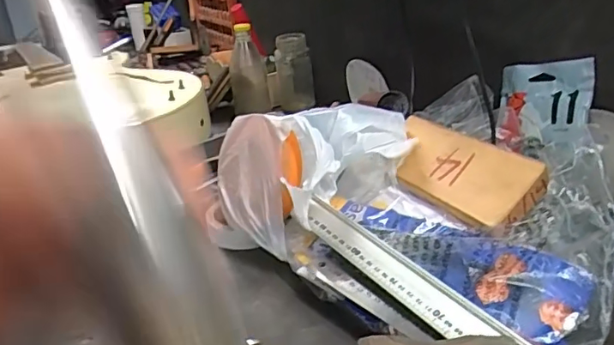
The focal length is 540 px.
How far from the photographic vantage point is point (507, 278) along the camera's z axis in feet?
1.37

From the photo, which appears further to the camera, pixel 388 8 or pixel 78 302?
pixel 388 8

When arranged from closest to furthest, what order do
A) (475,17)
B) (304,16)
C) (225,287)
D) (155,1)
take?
(225,287) < (475,17) < (304,16) < (155,1)

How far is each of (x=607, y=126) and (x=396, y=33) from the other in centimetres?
33.6

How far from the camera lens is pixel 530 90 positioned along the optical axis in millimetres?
579

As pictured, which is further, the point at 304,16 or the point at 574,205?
the point at 304,16

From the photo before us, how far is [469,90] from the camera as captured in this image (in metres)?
0.60

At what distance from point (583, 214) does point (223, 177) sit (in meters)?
0.36

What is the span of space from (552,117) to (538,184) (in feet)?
0.38

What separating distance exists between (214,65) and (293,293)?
0.79m

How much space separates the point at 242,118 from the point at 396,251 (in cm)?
22.6

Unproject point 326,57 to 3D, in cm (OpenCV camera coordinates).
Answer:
(3.5, -20.9, 98.3)

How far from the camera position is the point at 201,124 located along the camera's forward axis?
85.6 cm

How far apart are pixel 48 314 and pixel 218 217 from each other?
20.6 centimetres

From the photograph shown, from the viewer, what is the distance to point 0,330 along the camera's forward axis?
0.49 metres

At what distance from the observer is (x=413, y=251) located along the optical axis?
1.525 ft

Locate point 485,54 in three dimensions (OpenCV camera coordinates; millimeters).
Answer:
(205, -135, 618)

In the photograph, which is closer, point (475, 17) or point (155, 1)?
point (475, 17)

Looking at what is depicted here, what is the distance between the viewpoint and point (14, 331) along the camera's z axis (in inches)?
19.40

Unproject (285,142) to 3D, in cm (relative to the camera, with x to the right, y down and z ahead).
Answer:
(-2.1, -3.0, 52.7)

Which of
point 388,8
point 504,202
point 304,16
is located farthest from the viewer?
point 304,16

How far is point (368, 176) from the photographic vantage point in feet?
1.86

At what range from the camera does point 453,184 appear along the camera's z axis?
532mm
